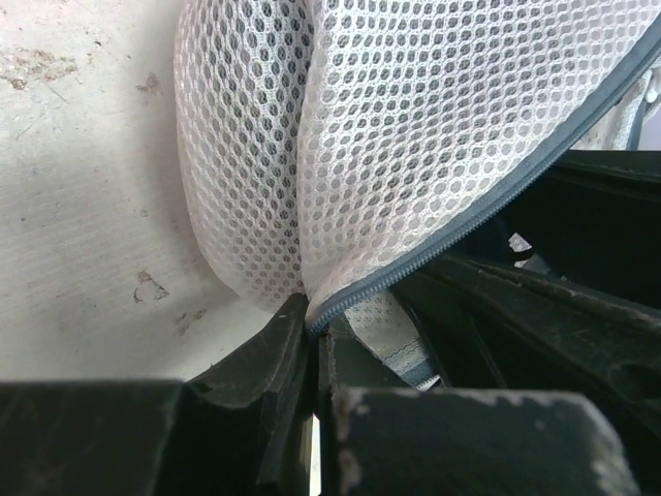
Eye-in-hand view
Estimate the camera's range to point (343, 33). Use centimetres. 10.7 centimetres
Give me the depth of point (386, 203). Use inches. 4.4 inches
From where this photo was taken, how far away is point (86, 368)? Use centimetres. 15.3 centimetres
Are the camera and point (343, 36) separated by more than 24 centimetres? No
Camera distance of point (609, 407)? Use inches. 3.5 inches
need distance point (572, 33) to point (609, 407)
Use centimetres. 8.6 centimetres
